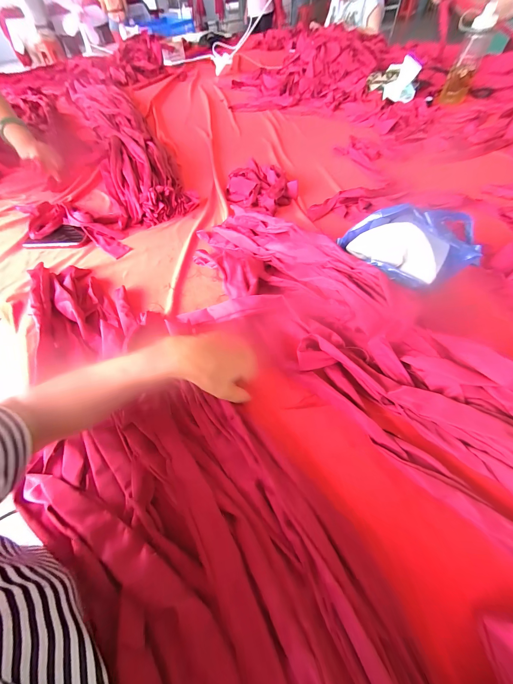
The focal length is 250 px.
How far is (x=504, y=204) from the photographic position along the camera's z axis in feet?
2.052

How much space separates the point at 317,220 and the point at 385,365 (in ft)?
1.413

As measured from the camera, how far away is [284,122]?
107.6 cm

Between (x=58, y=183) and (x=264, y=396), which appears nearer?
(x=264, y=396)

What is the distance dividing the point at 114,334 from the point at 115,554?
0.294 metres

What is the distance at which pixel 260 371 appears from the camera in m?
0.382

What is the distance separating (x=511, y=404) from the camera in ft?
1.027

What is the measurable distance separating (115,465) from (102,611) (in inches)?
5.34

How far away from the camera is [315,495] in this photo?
0.292 meters

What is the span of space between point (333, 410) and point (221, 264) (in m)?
0.332

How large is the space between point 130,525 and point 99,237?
0.606 m

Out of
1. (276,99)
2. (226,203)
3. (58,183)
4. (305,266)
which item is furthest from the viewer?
(276,99)

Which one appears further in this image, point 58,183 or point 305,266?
point 58,183

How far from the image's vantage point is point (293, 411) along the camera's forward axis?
0.361 meters

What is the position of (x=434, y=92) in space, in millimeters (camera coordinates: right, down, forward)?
(806, -1131, 1123)

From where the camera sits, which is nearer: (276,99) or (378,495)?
(378,495)

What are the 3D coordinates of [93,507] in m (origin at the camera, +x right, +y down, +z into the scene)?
(-0.191, 0.194, 0.289)

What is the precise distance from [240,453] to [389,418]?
210 mm

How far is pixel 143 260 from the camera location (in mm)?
562

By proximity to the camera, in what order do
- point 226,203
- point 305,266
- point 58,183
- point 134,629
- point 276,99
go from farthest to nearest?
point 276,99
point 58,183
point 226,203
point 305,266
point 134,629

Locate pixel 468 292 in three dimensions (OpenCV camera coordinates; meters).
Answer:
(0.408, -0.095, 0.477)

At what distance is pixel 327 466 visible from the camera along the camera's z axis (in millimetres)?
316

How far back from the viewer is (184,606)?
9.38 inches
